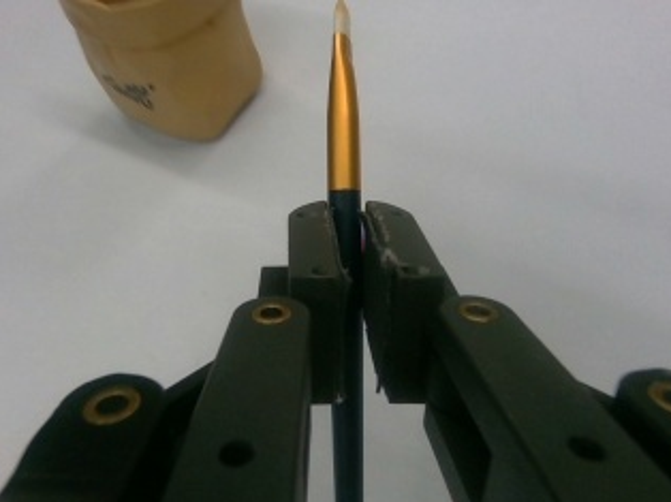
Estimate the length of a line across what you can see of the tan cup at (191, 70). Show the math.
Actual size ≈ 8.0 cm
Edge pixels: (92, 70), (261, 70)
Size in the image = 261 − 92 = 169 px
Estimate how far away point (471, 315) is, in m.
0.073
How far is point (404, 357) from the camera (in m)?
0.080
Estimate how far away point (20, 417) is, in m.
0.183
